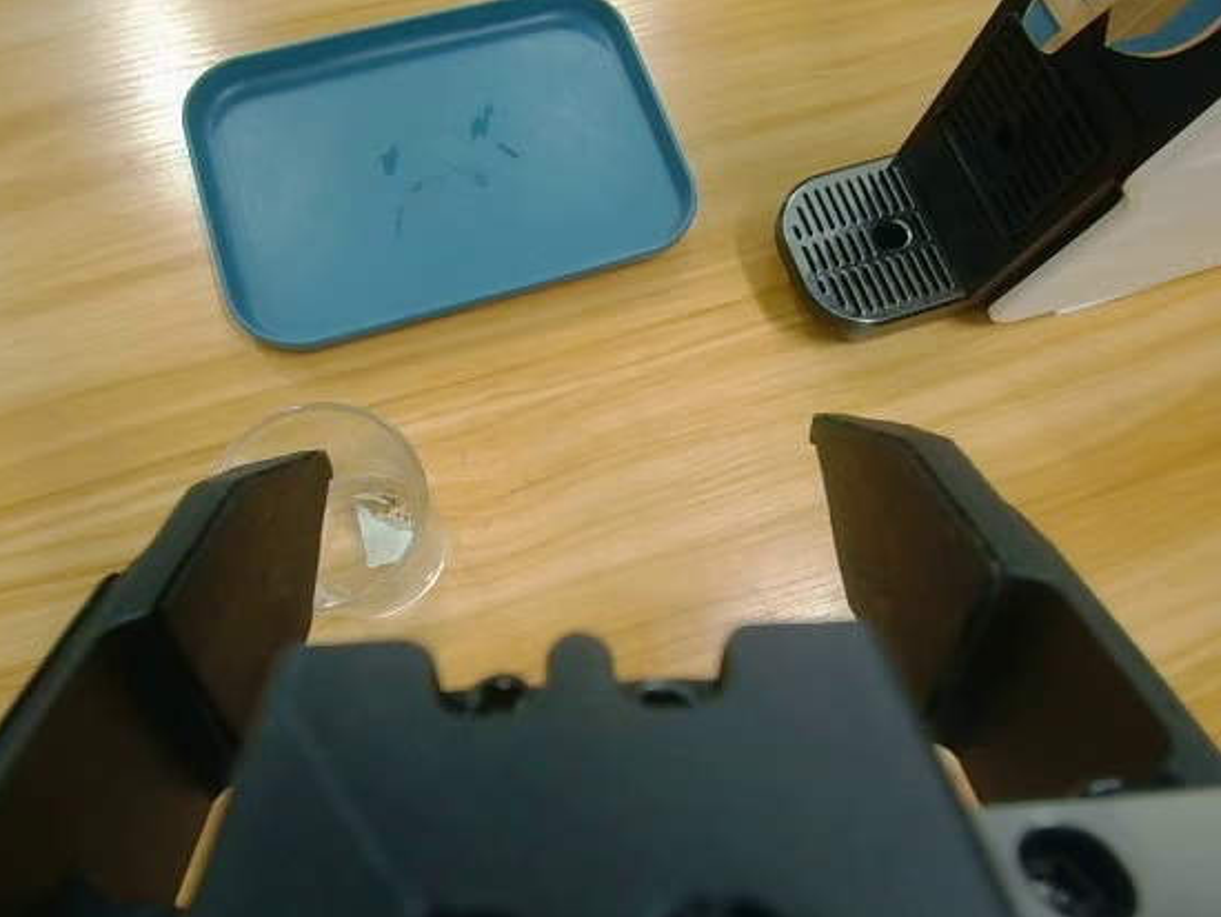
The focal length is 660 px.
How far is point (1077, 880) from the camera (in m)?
0.05
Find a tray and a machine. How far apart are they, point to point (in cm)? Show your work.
Tray: pixel (438, 160), depth ≈ 34.4 cm
Machine: pixel (1080, 103), depth ≈ 23.4 cm
Difference across the image ≈ 25.5 cm
Depth difference = 34.4 − 23.4 = 11.0 cm
Straight-line distance = √(difference across the image² + depth difference²) = √(25.5² + 11.0²) = 27.8 cm
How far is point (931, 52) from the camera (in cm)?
38.0
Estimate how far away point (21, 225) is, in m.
0.33
